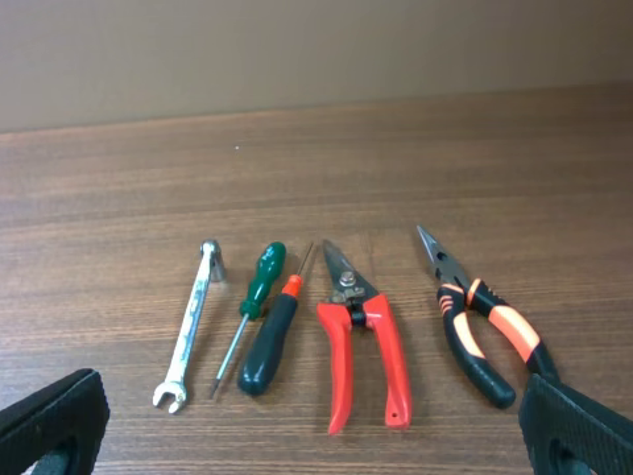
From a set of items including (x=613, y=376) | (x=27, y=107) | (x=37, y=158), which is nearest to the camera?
(x=613, y=376)

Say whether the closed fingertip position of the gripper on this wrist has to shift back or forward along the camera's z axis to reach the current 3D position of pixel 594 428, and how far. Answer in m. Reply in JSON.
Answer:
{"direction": "back", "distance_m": 0.023}

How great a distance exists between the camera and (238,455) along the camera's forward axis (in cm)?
23.7

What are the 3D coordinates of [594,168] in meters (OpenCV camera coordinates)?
(0.290, -0.072, 0.446)

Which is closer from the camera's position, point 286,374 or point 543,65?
point 286,374

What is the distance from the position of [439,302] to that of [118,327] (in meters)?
0.234

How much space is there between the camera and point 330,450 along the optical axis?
0.779 ft

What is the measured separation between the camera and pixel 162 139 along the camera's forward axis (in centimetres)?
54.9

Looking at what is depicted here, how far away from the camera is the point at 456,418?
0.247 meters

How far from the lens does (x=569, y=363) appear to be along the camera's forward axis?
271 mm

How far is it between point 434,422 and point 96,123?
580mm

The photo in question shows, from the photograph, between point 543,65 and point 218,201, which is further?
point 543,65

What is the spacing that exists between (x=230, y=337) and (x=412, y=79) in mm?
456

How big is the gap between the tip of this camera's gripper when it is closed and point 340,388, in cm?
16.2

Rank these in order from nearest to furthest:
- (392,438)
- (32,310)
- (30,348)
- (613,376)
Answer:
(392,438) → (613,376) → (30,348) → (32,310)

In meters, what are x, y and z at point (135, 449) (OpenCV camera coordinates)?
(-0.104, 0.121, 0.242)

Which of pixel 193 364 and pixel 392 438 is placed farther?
pixel 193 364

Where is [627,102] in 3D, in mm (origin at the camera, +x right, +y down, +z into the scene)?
(413, -180, 567)

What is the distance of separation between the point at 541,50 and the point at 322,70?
11.89 inches

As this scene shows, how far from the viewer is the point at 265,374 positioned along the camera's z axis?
259 millimetres

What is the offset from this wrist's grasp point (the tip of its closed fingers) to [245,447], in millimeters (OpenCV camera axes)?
(-39, 84, 145)

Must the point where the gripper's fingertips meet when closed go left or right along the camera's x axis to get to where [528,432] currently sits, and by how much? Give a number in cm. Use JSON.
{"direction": "right", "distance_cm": 4.7}

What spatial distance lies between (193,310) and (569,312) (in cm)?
26.5

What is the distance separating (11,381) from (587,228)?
460 mm

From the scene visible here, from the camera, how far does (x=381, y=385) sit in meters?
0.266

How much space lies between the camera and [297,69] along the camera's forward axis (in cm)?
57.3

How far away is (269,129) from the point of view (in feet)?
1.819
